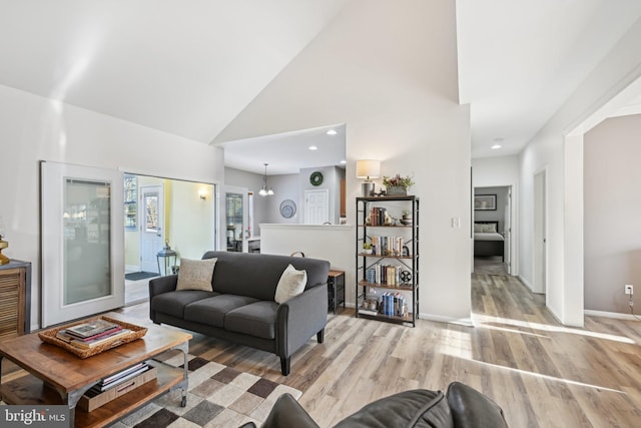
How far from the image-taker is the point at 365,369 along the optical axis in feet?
8.07

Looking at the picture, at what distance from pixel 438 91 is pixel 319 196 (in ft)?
15.9

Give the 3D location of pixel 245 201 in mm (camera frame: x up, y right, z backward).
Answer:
(269, -1672, -6559)

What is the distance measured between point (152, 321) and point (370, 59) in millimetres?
4061

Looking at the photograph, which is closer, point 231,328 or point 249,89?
point 231,328

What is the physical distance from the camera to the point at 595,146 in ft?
12.3

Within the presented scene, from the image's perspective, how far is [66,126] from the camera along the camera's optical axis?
3488mm

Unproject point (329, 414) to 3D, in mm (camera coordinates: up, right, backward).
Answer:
(-1299, 55, -1898)

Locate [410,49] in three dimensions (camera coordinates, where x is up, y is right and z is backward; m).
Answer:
(2.02, 1.10, -3.60)

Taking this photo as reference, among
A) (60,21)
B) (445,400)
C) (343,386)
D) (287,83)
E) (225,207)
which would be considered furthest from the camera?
(225,207)

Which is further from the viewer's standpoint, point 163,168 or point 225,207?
point 225,207

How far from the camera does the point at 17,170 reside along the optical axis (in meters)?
3.11

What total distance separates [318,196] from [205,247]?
343cm

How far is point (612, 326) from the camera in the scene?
3385 millimetres

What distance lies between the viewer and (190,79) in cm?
388

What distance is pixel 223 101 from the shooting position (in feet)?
14.8

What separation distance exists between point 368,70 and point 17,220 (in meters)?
4.38

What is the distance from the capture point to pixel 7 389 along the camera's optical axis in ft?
5.80

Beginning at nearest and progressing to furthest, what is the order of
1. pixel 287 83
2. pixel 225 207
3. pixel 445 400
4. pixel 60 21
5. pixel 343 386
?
pixel 445 400 → pixel 343 386 → pixel 60 21 → pixel 287 83 → pixel 225 207

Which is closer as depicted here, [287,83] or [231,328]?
[231,328]

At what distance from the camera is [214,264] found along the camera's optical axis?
11.2 ft

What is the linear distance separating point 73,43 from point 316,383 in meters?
3.89

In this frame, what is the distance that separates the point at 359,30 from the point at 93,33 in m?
2.93
